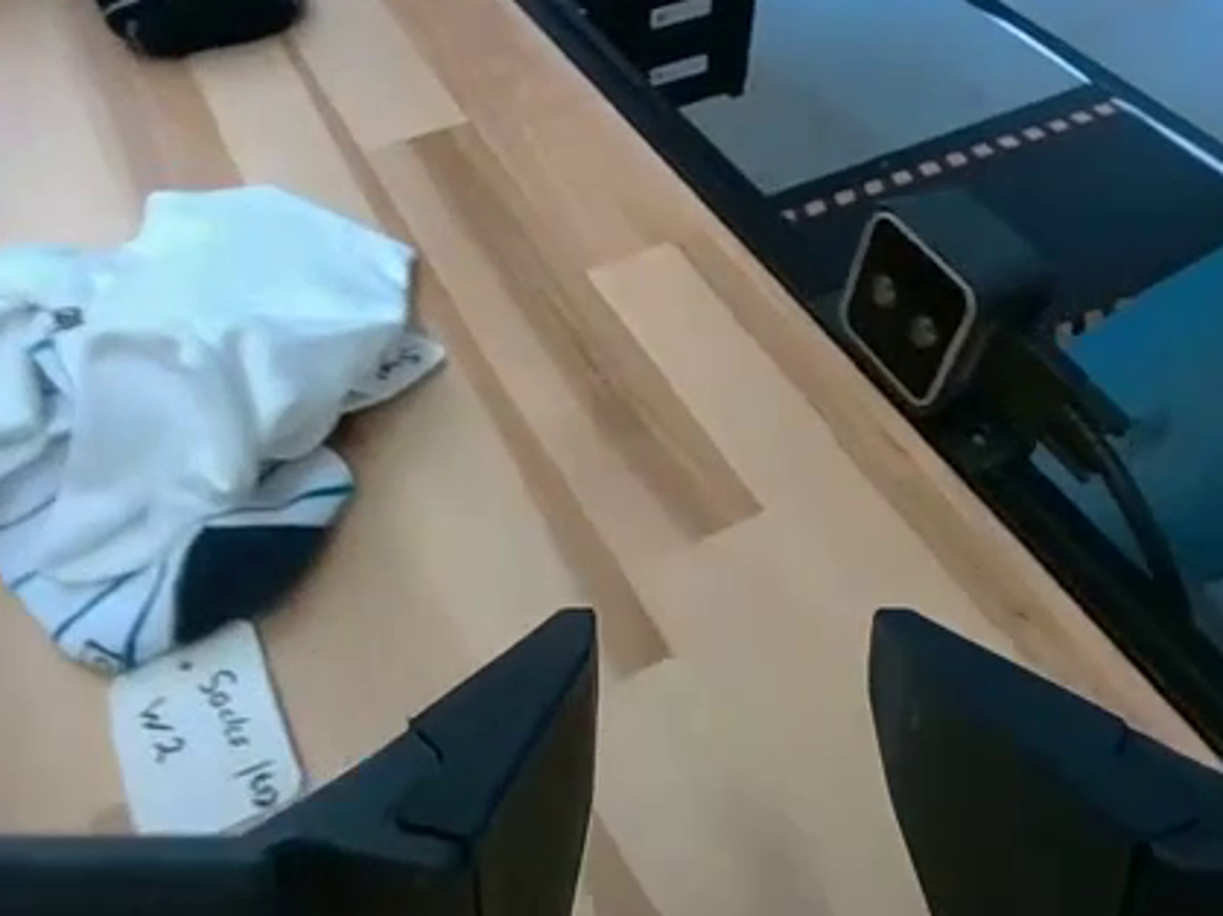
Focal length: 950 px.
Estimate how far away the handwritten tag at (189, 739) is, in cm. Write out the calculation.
Actual span ≈ 3.6 cm
Opposite edges: (120, 762), (278, 711)
Span in pixels = √((278 − 120)² + (762 − 711)²) = 166 px
Depth = focal length × actual span ÷ span in pixels = 950 × 3.6 ÷ 166 = 20.6 cm
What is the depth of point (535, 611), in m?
0.237
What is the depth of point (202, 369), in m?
0.226
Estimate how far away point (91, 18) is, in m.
0.409
